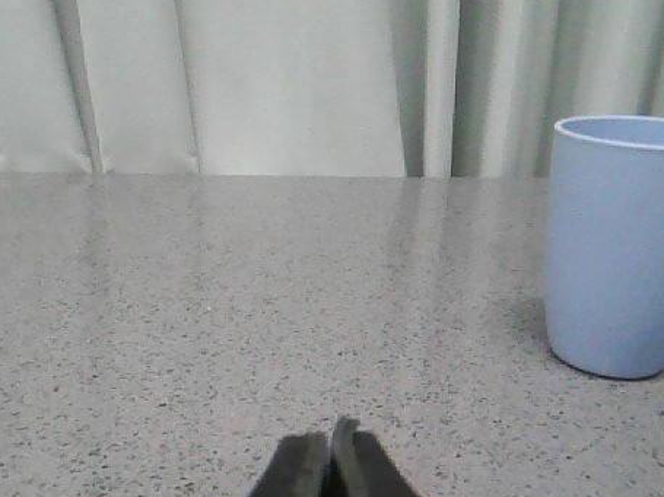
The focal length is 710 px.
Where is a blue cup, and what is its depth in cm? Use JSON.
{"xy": [642, 242], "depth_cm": 28.6}
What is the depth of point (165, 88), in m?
0.634
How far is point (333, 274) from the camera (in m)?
0.441
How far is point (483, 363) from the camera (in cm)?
33.6
